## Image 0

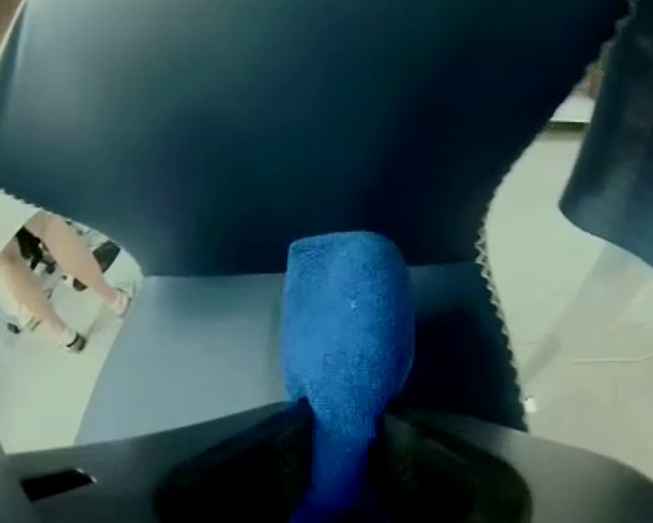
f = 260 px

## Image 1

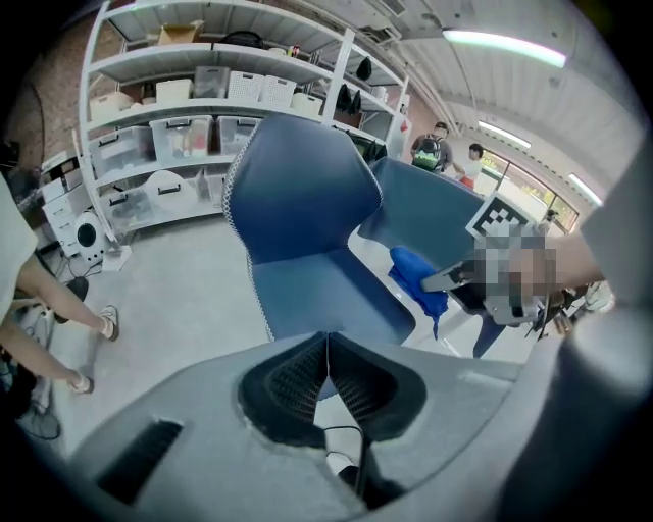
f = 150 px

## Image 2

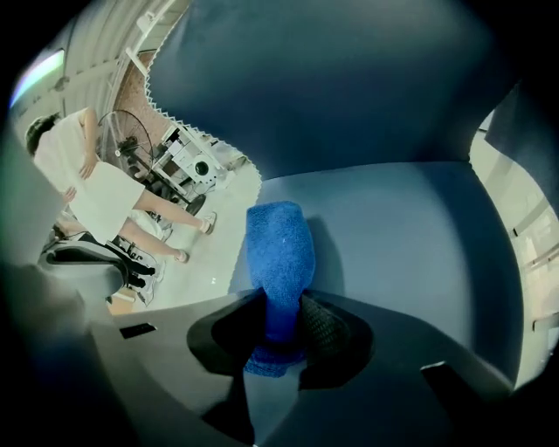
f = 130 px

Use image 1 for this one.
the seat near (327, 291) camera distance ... 41.8 cm
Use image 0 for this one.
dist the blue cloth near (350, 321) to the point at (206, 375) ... 14.9 cm
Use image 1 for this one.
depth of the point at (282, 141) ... 29.5 cm
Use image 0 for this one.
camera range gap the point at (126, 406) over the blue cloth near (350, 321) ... 8.6 cm
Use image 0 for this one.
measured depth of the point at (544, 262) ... 61.5 cm
